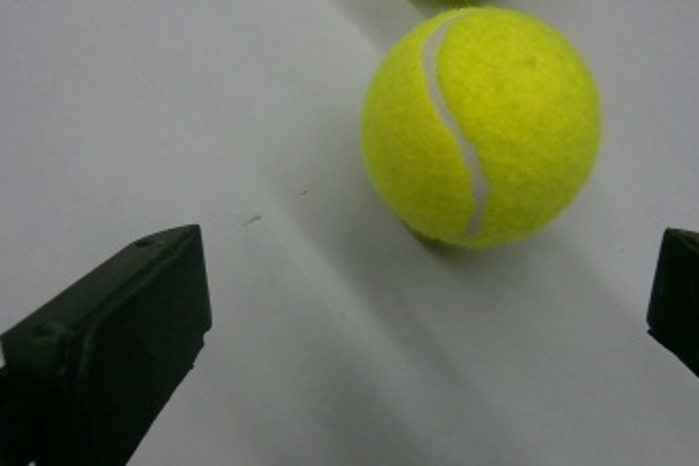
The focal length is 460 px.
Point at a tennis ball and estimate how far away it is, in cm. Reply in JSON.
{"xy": [481, 122], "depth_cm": 10.1}
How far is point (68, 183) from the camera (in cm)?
14.3
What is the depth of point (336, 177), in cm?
15.7
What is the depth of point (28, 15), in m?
0.162
